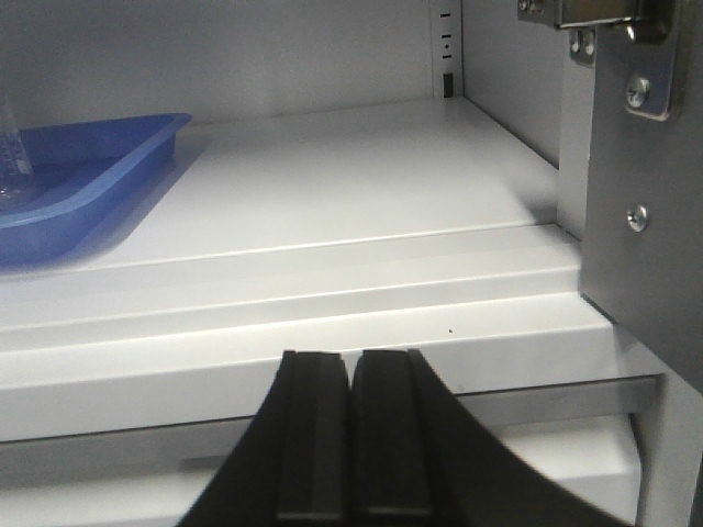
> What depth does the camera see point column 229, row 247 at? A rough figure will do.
That's 0.27 m.
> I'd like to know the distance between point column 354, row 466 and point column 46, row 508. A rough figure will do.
About 0.21 m, straight-line.
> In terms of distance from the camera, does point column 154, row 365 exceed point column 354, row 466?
Yep.
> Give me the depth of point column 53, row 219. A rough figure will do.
Roughly 0.26 m from the viewpoint.
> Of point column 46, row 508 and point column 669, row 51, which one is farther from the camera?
Point column 46, row 508 is the farther one.
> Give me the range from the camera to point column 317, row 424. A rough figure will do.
I'd estimate 0.09 m.
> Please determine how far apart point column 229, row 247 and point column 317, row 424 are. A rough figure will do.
I'd say 0.19 m.
